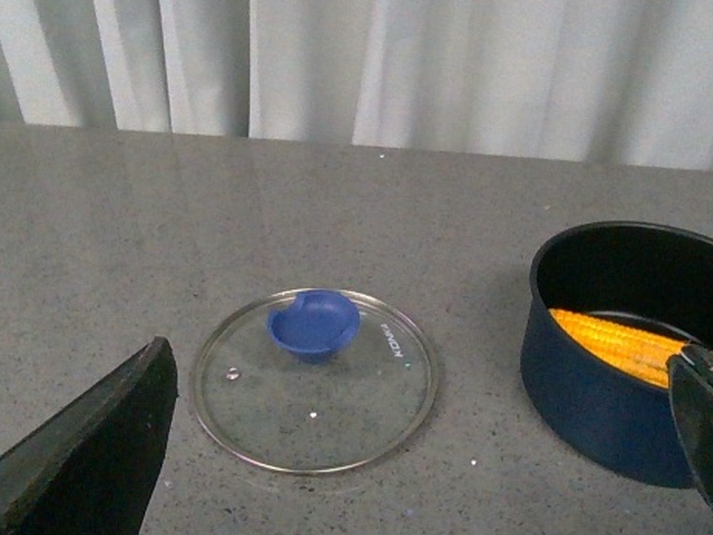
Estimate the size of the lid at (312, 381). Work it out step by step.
Actual span ≈ 16.6 cm
Opposite edges: (193, 381), (437, 381)
Span in pixels = 437 − 193 = 244 px
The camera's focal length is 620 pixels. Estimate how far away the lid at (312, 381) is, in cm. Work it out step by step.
Distance = focal length × actual span ÷ span in pixels = 620 × 16.6 ÷ 244 = 42.2 cm
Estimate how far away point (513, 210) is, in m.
0.626
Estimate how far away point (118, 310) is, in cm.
48.6
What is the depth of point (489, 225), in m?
0.599
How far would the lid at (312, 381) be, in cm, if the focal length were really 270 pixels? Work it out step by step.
Distance = focal length × actual span ÷ span in pixels = 270 × 16.6 ÷ 244 = 18.4 cm
